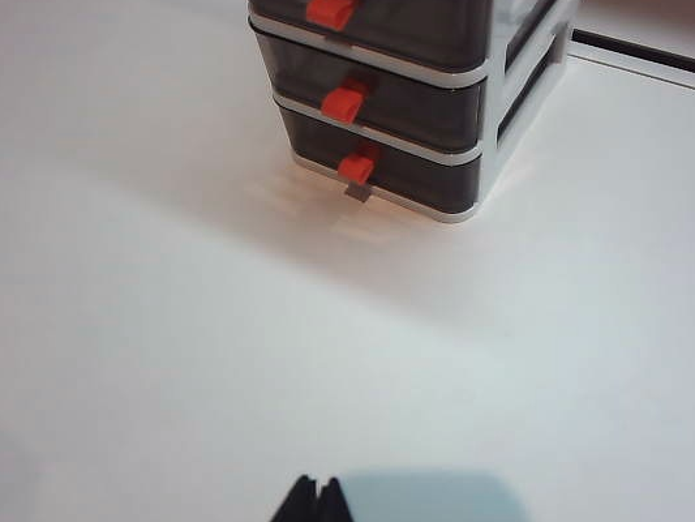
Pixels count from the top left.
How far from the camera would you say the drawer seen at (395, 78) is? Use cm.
About 28.2 cm.
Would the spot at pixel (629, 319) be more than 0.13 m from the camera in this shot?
Yes.
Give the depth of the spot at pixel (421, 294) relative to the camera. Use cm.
About 32.1 cm.
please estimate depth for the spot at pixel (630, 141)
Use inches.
About 14.3 in.
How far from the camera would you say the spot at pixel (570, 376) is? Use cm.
About 28.4 cm.
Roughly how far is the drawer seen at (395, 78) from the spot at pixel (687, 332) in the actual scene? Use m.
About 0.191 m.
